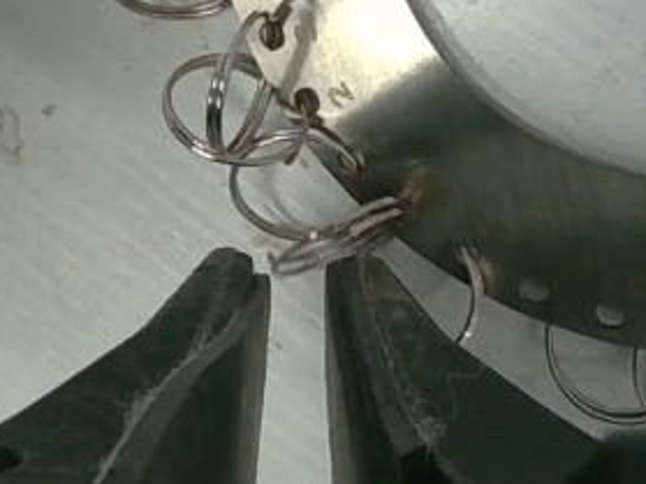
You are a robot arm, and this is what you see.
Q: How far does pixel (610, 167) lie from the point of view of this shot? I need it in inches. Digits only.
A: 5.7
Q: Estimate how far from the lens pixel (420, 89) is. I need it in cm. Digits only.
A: 15.1
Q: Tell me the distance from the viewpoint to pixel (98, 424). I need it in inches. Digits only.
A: 3.2
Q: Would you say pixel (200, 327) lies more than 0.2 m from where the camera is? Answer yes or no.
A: no
